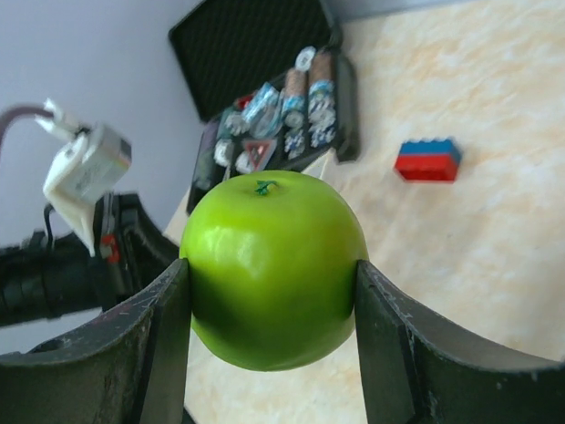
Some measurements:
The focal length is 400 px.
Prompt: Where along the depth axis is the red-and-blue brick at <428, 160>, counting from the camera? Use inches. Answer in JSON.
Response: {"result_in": 17.4}

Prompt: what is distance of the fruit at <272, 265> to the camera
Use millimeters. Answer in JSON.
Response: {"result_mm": 124}

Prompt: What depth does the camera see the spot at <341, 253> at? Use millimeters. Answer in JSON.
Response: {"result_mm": 133}

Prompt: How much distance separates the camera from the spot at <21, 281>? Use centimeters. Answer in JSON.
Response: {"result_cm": 26.1}

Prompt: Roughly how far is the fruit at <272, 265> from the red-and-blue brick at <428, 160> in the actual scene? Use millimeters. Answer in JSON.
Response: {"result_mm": 366}

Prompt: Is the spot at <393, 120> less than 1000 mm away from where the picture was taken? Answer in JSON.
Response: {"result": true}

